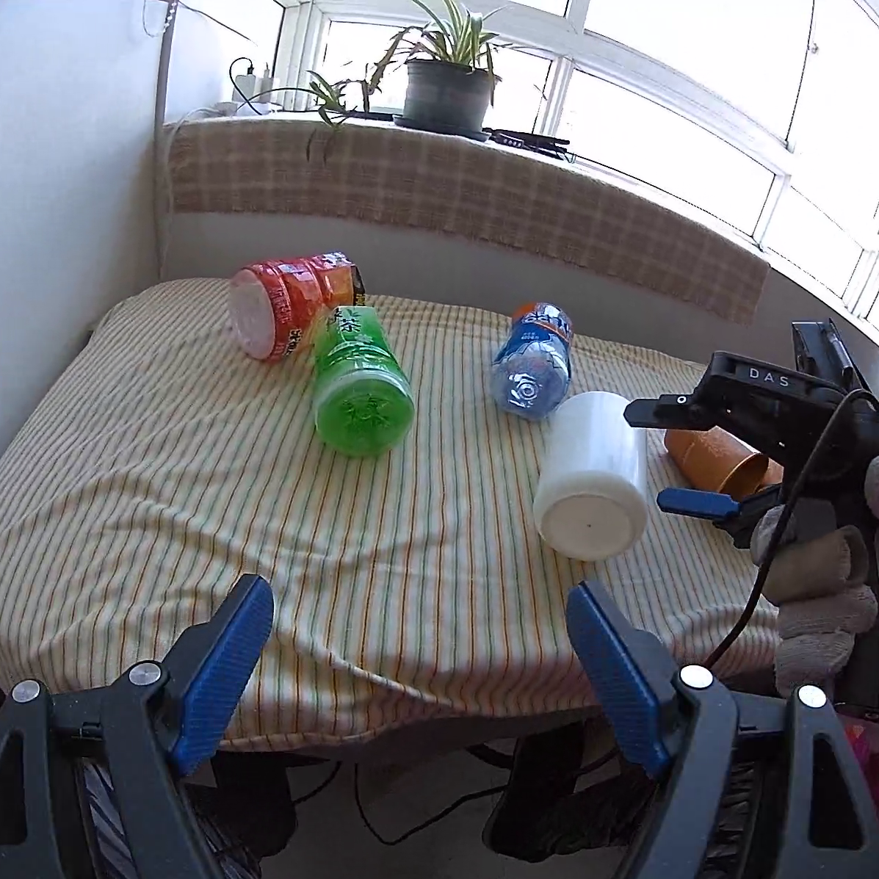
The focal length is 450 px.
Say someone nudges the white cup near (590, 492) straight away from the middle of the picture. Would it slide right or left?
right
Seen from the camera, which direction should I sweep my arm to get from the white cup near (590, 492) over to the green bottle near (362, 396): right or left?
left
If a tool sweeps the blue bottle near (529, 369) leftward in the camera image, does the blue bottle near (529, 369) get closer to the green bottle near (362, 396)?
yes
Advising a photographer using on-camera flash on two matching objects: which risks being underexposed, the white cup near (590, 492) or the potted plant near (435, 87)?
the potted plant
